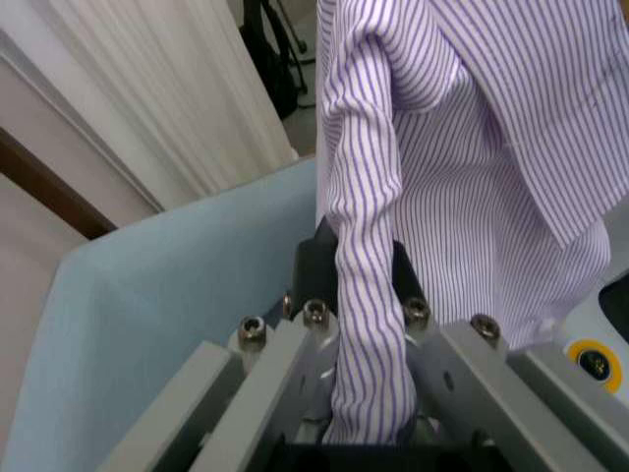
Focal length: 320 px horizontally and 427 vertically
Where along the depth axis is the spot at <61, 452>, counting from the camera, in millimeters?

That's 413 mm.

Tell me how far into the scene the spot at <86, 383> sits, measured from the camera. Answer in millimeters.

Maybe 468 mm.

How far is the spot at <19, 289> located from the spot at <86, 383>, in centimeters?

The distance is about 22.1 cm.

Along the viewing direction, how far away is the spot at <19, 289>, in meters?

The camera is 0.554 m from the spot at <19, 289>.

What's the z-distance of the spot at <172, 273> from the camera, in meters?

Looks like 0.623 m.

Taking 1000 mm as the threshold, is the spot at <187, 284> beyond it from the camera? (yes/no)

No.

